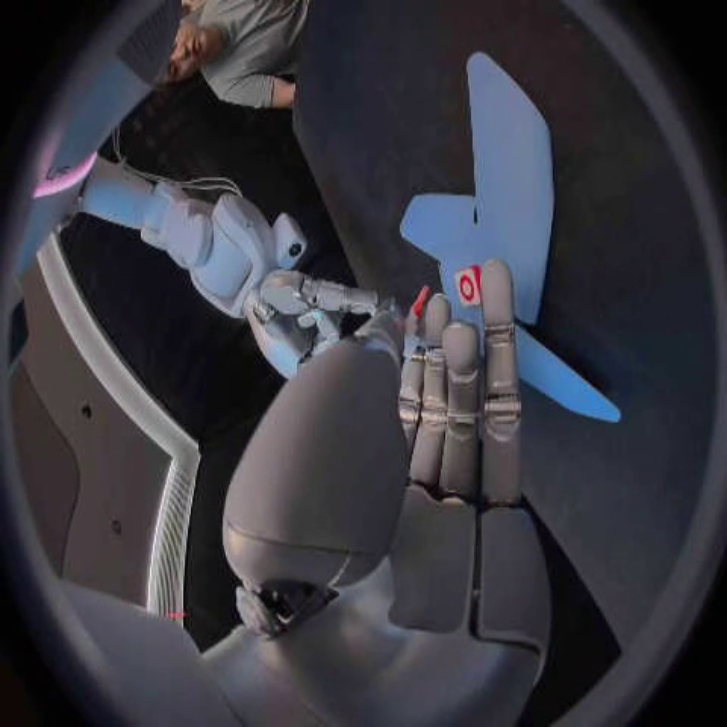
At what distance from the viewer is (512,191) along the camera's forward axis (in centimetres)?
8.5

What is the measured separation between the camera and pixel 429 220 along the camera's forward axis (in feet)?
0.599

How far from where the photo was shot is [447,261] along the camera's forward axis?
17.5cm

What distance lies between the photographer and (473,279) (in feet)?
0.467

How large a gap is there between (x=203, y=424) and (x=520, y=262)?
196.8 cm

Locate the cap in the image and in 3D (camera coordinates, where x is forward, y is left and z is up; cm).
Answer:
[468, 287], at (15.0, -8.4, 5.0)

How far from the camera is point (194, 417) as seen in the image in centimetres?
130.5

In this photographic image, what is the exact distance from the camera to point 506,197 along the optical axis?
9.1cm

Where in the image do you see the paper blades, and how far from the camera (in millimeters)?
(508, 199), 90 millimeters

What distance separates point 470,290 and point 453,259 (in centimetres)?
3.3

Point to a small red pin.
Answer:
(420, 300)

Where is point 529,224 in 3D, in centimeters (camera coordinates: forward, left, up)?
(8.6, -9.7, 6.6)

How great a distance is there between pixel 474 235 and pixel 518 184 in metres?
0.053

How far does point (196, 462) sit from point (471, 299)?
204.3cm

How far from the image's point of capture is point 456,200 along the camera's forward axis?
138 millimetres

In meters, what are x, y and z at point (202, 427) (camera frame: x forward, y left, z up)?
(1.366, 1.373, -0.434)

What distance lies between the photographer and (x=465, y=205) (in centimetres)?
13.0
